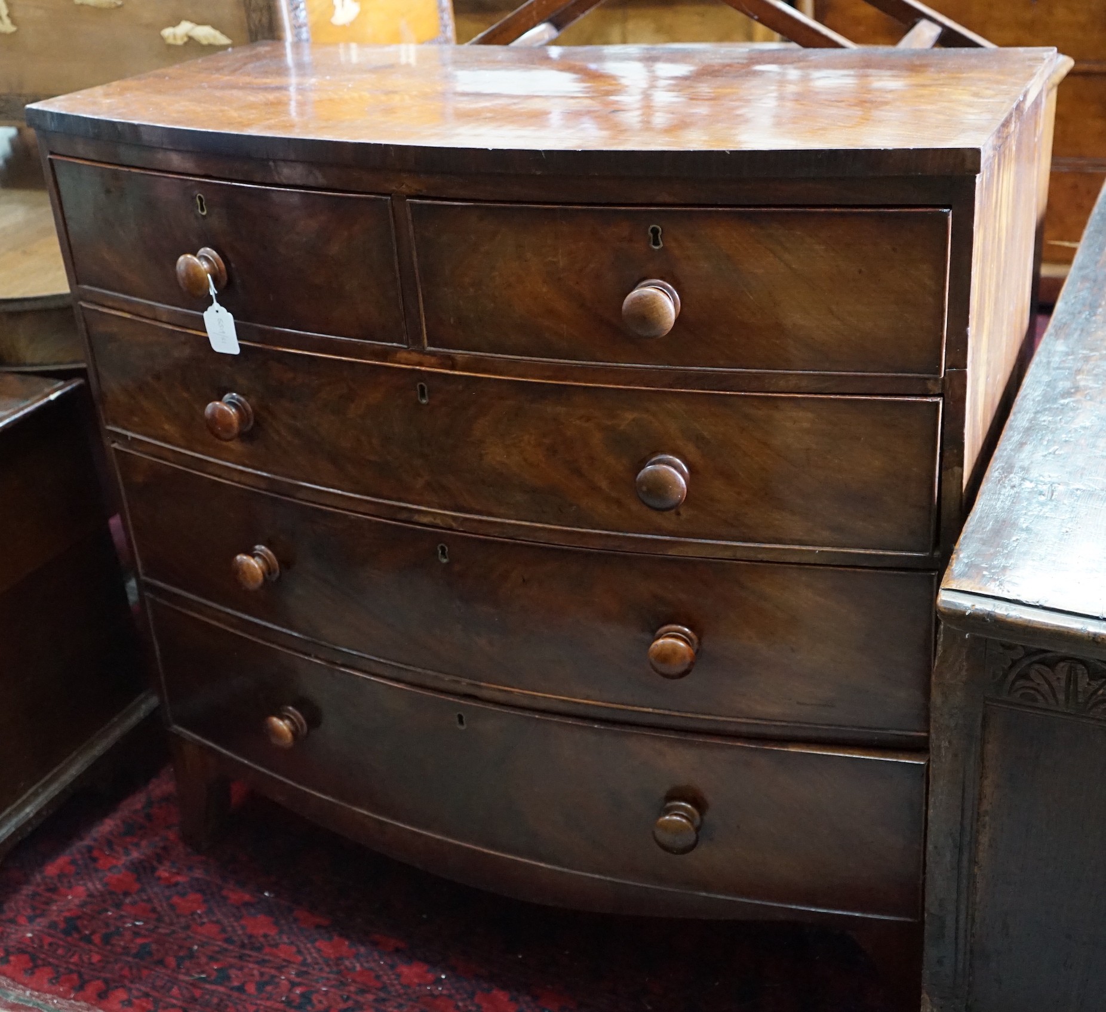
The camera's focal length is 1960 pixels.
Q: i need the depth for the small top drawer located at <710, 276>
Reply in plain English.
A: Looks like 183 centimetres.
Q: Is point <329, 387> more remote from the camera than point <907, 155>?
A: Yes
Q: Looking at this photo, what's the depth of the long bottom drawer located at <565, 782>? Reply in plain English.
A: Its depth is about 214 centimetres.
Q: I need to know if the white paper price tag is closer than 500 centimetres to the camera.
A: Yes
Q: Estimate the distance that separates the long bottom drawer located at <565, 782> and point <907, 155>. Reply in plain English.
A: Roughly 80 centimetres.
